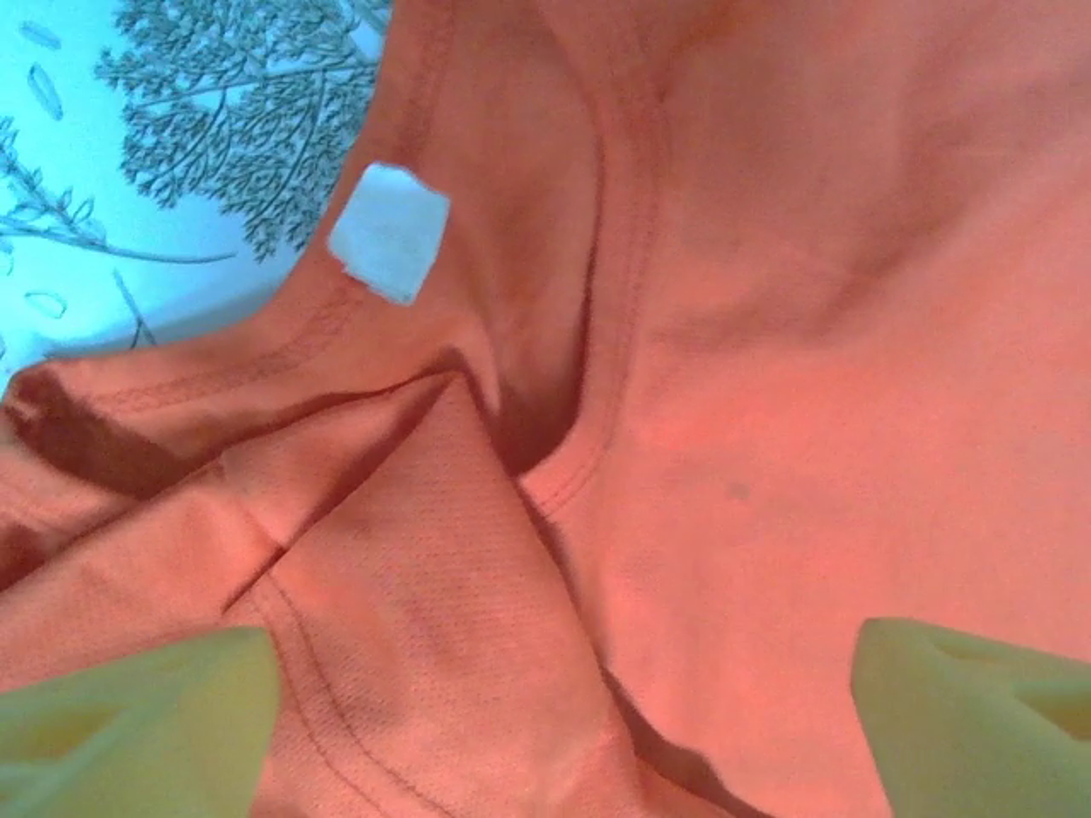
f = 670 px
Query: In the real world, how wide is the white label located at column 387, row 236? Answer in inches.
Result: 0.8
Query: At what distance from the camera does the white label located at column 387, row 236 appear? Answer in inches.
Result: 5.7
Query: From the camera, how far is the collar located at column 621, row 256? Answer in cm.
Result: 15.9
